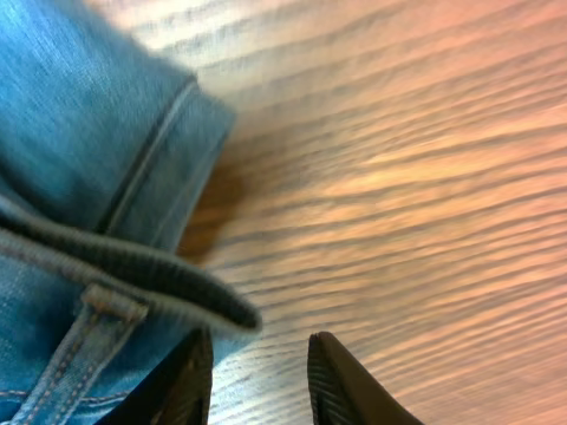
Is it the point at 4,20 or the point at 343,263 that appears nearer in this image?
the point at 4,20

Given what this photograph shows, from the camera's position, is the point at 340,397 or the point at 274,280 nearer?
the point at 340,397

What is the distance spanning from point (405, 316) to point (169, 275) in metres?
0.100

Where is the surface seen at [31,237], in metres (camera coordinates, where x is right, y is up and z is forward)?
(-0.082, -0.008, 0.119)

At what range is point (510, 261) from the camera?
0.560 ft

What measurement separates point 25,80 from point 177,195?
0.062 metres

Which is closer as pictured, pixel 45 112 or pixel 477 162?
pixel 45 112

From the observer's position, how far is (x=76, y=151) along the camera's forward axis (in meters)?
0.126

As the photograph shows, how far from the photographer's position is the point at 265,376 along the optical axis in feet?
0.523

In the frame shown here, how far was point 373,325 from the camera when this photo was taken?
16.4 cm

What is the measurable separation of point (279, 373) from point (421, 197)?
3.64 inches

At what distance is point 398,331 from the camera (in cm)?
16.7

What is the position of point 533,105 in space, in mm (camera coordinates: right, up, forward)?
(98, 42, 156)

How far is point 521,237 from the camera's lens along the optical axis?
16.9 centimetres

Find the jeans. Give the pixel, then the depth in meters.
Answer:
(2, 177), 0.123 meters

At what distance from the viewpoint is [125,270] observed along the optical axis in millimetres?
126

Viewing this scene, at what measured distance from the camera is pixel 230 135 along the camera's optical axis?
0.135 metres

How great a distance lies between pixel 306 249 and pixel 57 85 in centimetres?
10.5
